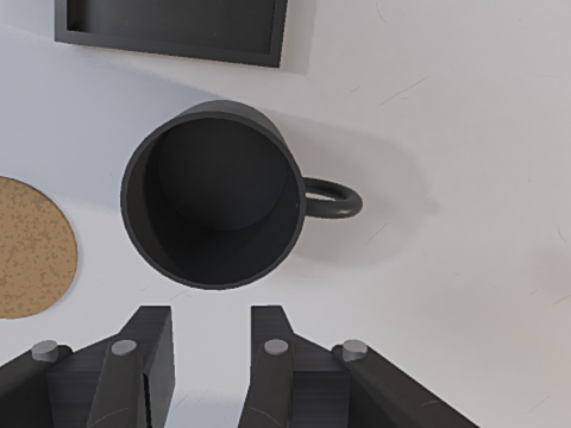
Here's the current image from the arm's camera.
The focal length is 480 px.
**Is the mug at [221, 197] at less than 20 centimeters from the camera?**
no

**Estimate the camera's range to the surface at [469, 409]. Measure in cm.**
38.1 centimeters.

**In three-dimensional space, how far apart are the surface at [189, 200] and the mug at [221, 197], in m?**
0.021 meters or so.

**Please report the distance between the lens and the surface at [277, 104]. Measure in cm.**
30.2 centimeters, roughly.

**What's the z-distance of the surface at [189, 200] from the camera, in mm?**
311 millimeters.

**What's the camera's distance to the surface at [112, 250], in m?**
Somewhere near 0.321 meters.

